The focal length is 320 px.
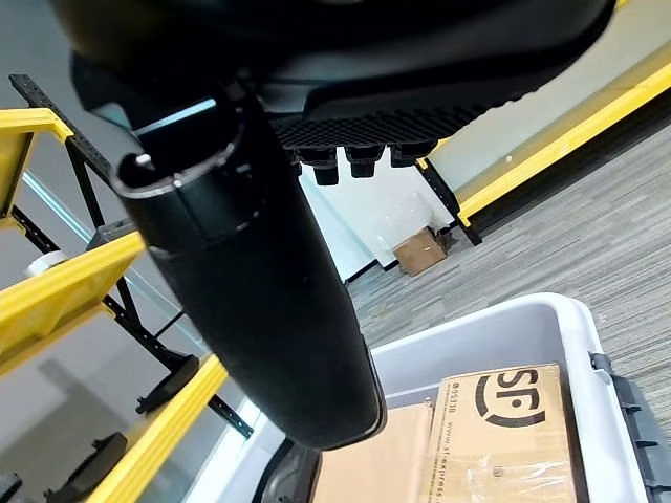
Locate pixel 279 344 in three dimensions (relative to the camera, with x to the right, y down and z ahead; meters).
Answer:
(-0.013, 0.019, 0.073)

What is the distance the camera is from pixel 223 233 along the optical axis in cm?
6.0

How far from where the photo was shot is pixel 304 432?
0.297ft

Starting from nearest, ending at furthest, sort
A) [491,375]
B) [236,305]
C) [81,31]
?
[81,31] → [236,305] → [491,375]

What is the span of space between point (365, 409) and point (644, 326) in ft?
3.190

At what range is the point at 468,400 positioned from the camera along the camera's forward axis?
14.73 inches

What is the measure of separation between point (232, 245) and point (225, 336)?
23 mm

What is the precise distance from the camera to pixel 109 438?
69.8cm

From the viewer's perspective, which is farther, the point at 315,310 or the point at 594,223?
the point at 594,223

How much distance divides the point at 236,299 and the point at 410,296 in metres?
1.864

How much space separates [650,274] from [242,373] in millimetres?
1131

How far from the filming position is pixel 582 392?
0.256 metres

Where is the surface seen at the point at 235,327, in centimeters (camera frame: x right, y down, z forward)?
(-2.2, 1.4, 7.0)

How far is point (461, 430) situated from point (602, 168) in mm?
1523

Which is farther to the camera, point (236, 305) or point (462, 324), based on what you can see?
point (462, 324)

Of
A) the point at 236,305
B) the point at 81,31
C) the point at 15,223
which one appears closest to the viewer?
the point at 81,31

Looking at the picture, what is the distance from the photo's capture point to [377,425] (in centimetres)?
10.0

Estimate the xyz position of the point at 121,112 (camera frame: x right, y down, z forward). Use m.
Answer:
(-0.036, -0.025, 0.053)

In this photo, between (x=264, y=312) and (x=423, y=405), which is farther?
(x=423, y=405)

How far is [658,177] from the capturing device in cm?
105.3

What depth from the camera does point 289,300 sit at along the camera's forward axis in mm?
70

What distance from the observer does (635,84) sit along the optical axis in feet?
4.140
